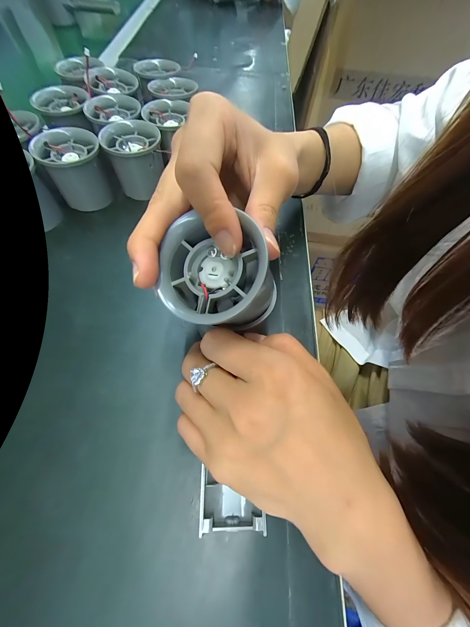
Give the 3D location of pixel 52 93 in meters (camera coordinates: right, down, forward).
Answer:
(-0.196, -0.237, 0.259)

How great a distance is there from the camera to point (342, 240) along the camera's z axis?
2.136 feet

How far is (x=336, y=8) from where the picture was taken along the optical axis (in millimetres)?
306

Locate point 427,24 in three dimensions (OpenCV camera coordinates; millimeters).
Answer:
(248, -372, 310)

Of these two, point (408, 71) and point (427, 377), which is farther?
point (408, 71)

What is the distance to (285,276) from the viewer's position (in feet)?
0.740

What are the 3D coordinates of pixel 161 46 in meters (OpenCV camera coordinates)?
(-0.146, -0.532, 0.480)

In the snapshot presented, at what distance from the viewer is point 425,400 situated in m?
0.206

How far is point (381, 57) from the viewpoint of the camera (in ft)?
1.117

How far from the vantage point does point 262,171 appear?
13.0 cm

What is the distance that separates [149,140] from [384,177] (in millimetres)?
244

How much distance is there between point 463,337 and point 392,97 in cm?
40.6

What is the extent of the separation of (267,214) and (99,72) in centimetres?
32.7

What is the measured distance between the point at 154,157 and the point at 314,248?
1.776 ft

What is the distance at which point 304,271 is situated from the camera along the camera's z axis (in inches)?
9.07

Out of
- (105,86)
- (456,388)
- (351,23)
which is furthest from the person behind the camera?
(351,23)

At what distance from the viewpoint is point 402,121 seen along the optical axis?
0.227m

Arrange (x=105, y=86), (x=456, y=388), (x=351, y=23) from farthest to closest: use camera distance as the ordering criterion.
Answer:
1. (x=351, y=23)
2. (x=105, y=86)
3. (x=456, y=388)

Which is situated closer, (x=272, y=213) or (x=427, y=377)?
(x=272, y=213)

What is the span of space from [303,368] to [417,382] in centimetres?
17.1

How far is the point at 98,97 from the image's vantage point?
0.845ft

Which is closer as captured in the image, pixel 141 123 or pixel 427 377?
pixel 427 377

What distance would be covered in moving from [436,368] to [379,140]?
0.219 metres
